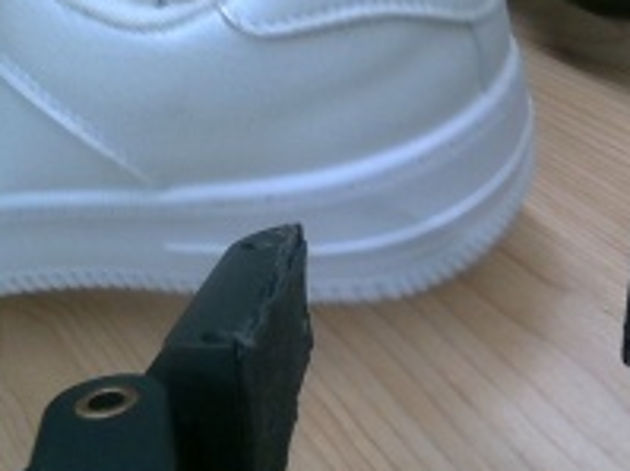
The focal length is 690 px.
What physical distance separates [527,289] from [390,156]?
6.8 cm

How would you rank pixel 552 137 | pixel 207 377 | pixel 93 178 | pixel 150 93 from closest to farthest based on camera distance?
pixel 207 377
pixel 150 93
pixel 93 178
pixel 552 137

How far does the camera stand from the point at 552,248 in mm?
200

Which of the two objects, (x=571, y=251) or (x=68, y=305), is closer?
(x=571, y=251)

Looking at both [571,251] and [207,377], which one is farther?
[571,251]

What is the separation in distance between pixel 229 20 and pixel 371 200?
50mm

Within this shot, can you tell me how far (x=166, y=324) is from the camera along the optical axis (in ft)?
0.763

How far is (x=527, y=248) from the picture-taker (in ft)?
0.664

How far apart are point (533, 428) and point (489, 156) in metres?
0.072

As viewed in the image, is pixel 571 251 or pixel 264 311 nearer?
pixel 264 311

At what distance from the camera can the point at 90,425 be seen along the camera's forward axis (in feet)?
0.219

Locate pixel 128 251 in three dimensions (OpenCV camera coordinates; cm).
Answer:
(-4.7, 0.4, 18.6)

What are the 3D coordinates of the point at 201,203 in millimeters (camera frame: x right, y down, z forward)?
(-26, -7, 167)

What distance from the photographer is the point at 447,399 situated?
7.32 inches

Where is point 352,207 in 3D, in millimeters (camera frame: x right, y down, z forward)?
(9, -7, 162)

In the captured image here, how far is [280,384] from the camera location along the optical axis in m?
0.081

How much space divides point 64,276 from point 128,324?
44 millimetres

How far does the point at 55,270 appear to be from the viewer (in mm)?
197

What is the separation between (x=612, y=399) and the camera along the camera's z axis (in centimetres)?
17.0

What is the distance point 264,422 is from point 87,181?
0.363 ft

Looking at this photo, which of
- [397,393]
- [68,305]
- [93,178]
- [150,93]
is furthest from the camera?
[68,305]

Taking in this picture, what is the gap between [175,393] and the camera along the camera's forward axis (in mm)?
71
